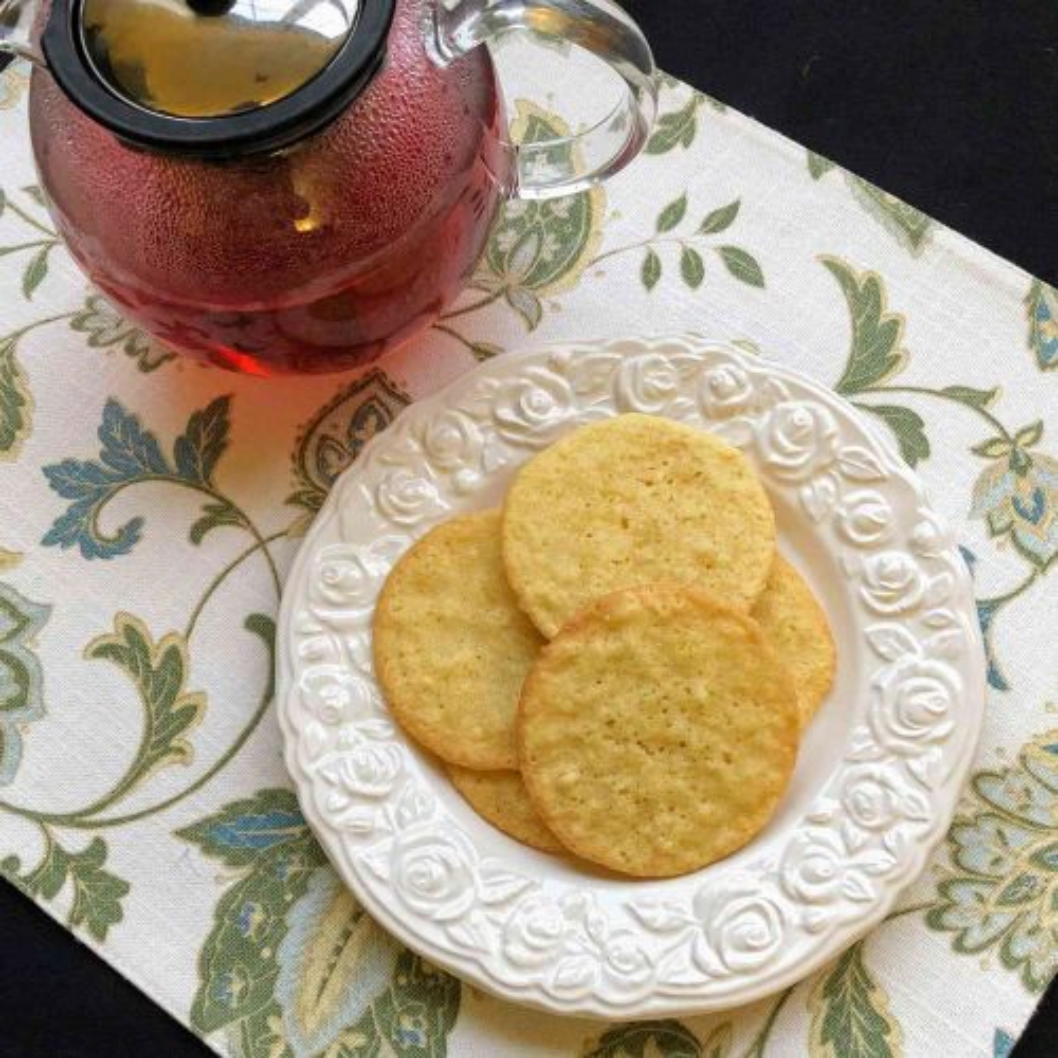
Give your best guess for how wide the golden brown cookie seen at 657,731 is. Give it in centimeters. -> 8.3 cm
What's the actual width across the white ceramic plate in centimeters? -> 20.4 cm
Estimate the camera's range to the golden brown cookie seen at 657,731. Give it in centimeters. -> 63.7 cm
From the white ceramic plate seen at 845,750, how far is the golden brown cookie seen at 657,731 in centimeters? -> 5.6 cm
